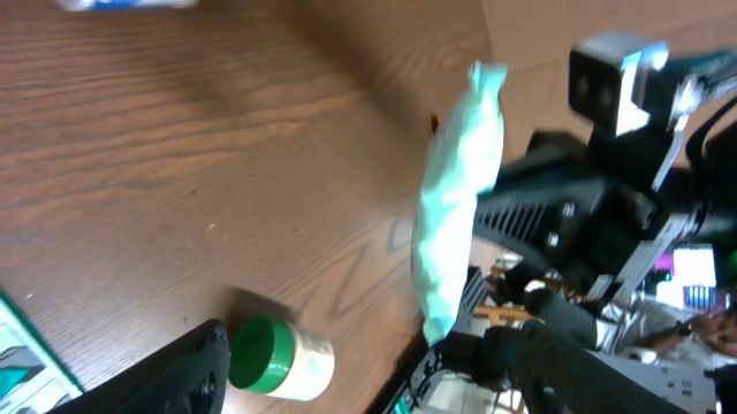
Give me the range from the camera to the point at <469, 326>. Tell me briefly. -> Its depth is about 0.693m.
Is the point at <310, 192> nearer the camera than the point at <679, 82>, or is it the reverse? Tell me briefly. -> The closer one is the point at <679, 82>.
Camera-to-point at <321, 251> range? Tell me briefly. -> The camera is 0.452m from the point at <321, 251>.
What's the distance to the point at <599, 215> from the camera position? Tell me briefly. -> Roughly 0.205m.
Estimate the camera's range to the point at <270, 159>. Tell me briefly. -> Estimated at 0.399m.
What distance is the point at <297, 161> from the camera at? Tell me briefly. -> The point at <297, 161> sits about 0.428m away.
